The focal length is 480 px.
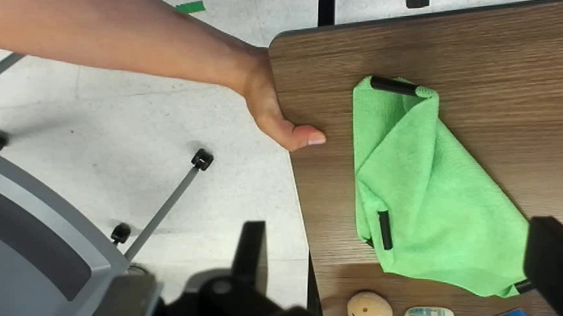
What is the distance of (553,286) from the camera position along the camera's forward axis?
0.14 metres

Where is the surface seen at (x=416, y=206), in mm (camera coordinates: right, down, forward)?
(144, 52, 498)

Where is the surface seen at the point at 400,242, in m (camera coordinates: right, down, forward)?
(0.137, 0.096, 0.534)

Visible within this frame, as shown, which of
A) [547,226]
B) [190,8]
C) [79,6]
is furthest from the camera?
[190,8]

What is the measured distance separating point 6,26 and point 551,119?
1.508 feet

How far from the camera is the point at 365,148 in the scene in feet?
1.62

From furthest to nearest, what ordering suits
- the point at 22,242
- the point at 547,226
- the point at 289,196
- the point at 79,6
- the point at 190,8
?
1. the point at 289,196
2. the point at 190,8
3. the point at 22,242
4. the point at 79,6
5. the point at 547,226

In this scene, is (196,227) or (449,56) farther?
(196,227)

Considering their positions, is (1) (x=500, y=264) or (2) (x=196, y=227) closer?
(1) (x=500, y=264)

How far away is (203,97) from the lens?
1406 mm

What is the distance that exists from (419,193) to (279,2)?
2.750ft

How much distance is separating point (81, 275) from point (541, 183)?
95.2cm

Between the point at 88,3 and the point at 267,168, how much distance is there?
1.12m

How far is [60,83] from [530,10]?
1.40 m

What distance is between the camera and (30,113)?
62.23 inches

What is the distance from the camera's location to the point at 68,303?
40.14 inches

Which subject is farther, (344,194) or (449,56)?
(344,194)

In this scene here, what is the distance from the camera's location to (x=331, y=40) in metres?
0.45

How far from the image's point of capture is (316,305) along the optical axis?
654 millimetres

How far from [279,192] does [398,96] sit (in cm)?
107.9

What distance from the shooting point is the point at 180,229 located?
1719 millimetres

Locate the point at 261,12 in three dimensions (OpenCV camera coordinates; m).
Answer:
(-0.048, -0.364, 1.226)

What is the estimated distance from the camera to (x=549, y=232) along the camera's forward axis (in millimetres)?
140
